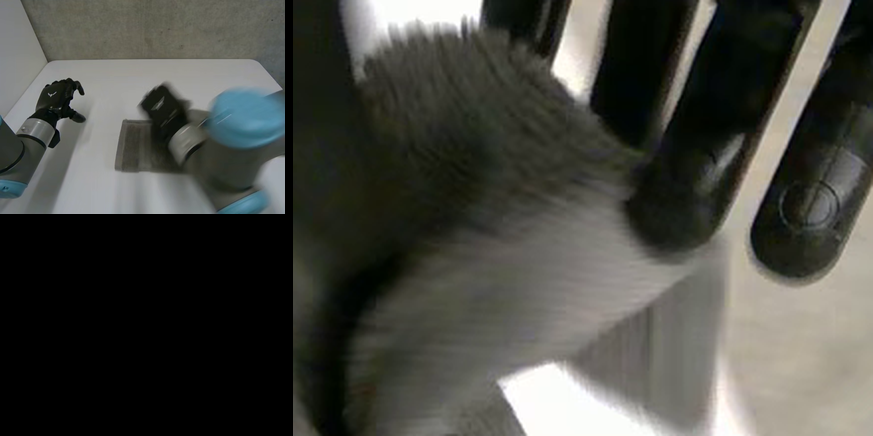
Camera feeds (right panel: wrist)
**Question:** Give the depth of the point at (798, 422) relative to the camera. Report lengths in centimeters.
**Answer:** 69 cm

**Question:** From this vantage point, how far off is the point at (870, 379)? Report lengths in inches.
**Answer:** 26 in

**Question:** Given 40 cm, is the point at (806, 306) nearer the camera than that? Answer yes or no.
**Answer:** no

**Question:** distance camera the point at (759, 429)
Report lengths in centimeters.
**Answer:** 70 cm

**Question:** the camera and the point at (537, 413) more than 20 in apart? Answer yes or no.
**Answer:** no

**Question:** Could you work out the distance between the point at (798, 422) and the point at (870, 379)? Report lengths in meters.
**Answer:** 0.07 m

